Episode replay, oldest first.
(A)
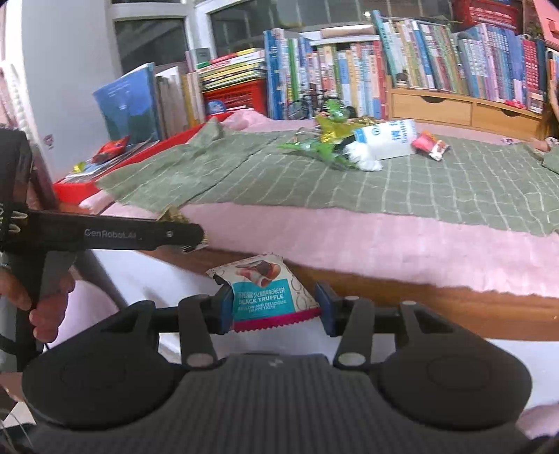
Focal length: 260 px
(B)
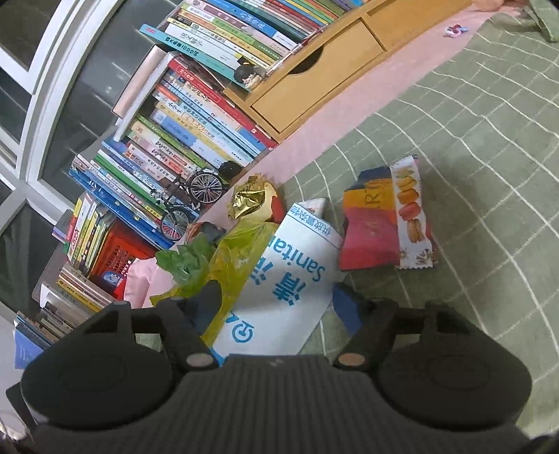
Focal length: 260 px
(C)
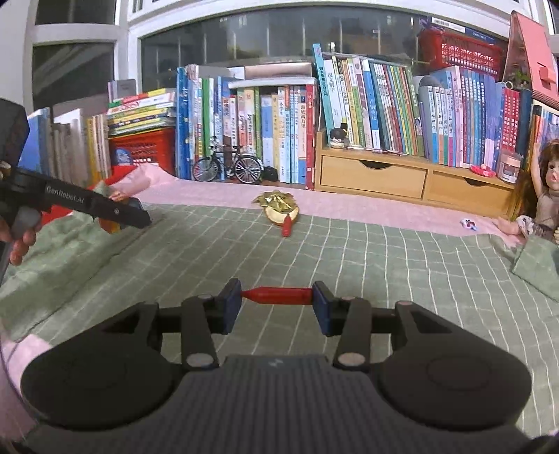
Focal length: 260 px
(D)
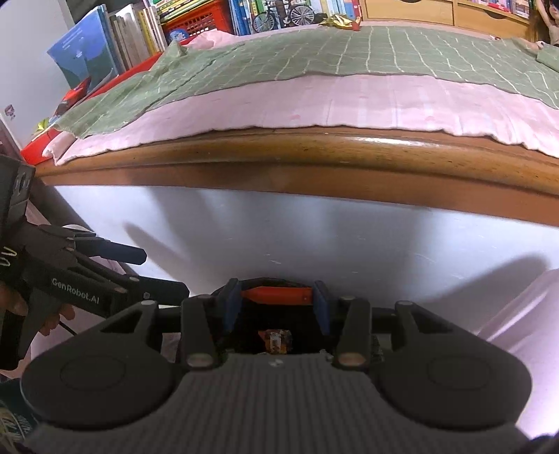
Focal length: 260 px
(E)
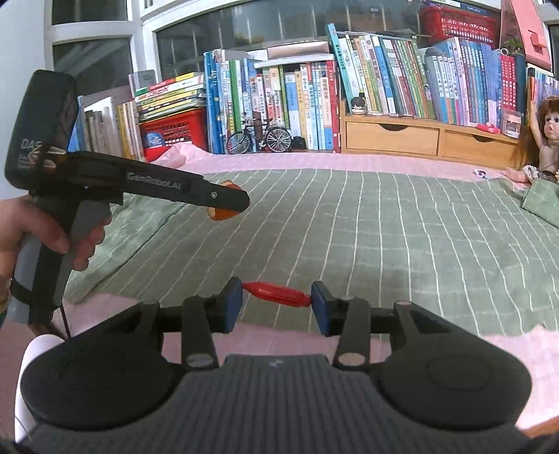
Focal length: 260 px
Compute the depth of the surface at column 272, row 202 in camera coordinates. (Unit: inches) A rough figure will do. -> around 15 inches
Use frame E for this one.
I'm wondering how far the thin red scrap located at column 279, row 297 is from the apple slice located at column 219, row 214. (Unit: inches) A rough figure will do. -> around 4 inches
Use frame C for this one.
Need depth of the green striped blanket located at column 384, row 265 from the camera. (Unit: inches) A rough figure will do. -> around 12 inches
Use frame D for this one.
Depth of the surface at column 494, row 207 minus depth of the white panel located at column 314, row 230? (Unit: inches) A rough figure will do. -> around -5 inches
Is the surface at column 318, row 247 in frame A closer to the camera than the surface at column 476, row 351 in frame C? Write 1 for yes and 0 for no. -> 0
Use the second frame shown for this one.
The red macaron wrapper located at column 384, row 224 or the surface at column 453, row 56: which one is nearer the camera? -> the red macaron wrapper located at column 384, row 224
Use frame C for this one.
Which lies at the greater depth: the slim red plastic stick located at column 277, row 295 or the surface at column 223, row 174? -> the surface at column 223, row 174
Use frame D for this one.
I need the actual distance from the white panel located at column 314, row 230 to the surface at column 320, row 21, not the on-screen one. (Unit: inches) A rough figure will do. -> around 25 inches
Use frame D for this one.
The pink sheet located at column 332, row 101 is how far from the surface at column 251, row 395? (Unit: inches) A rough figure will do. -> around 7 inches
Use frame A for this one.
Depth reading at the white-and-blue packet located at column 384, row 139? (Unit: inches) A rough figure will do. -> around 14 inches
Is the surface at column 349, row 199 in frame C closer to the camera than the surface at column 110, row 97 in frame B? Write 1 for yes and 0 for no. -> 1
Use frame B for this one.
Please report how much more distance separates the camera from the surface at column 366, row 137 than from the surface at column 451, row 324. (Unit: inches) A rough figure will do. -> around 7 inches
